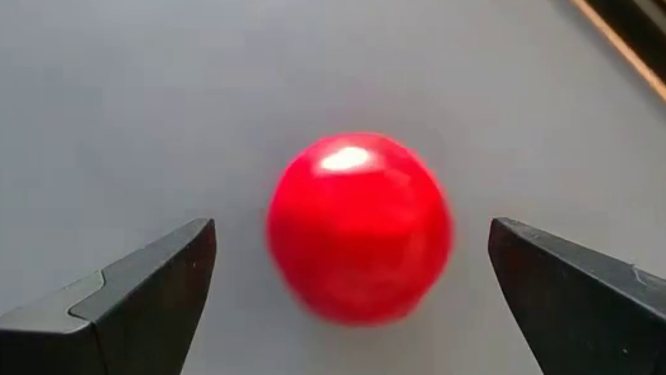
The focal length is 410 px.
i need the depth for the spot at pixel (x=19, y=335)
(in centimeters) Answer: 4.5
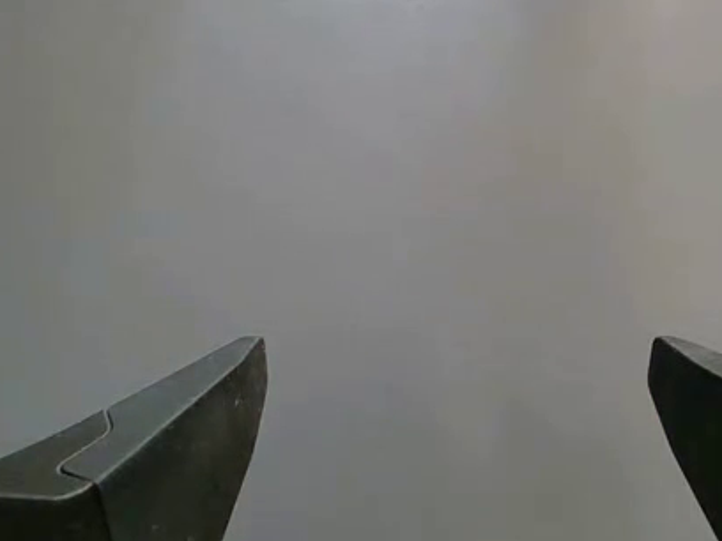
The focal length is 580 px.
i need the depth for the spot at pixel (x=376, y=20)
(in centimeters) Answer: 25.3
